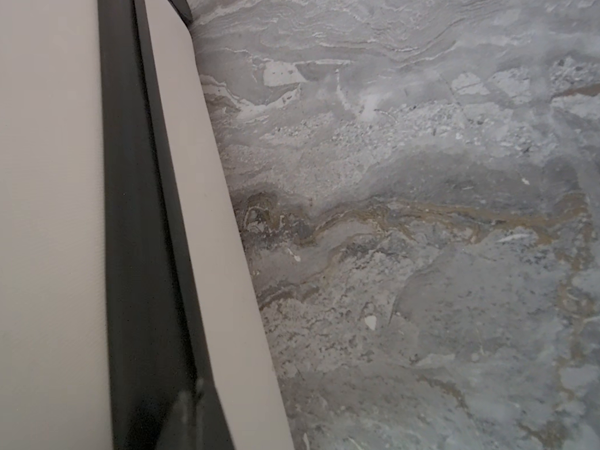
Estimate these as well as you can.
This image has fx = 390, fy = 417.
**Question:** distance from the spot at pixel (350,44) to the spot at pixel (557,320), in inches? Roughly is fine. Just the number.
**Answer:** 7

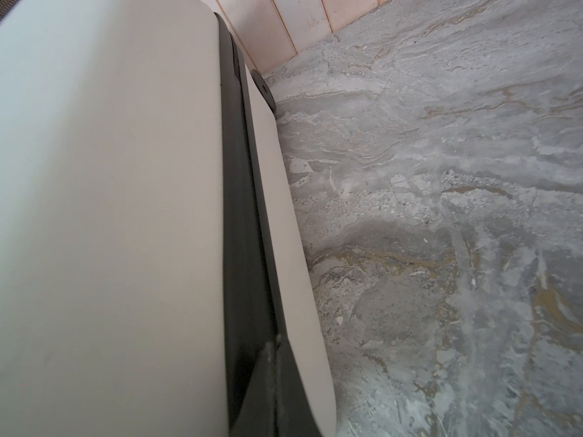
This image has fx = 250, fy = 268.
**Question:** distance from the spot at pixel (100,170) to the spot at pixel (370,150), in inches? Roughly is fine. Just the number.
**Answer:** 9

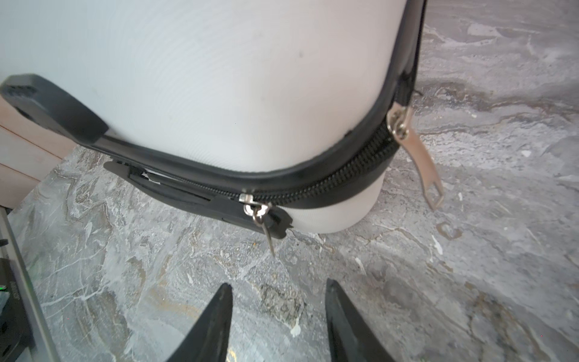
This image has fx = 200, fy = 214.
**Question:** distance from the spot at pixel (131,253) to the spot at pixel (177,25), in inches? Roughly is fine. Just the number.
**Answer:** 11

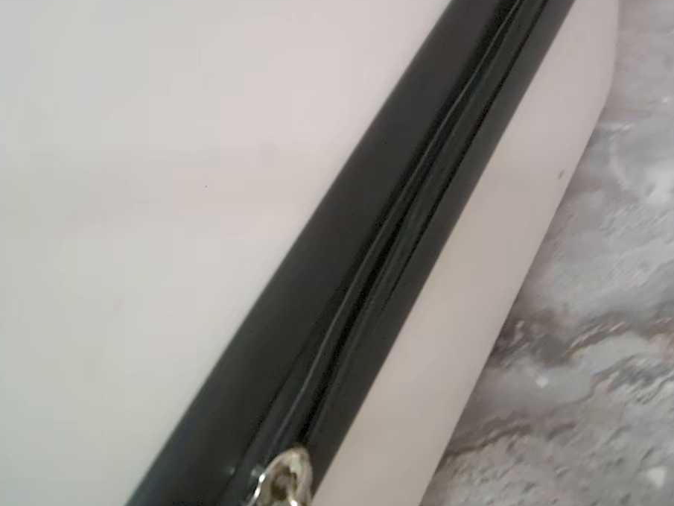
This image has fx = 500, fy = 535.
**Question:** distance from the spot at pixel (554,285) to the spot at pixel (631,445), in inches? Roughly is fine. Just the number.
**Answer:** 3

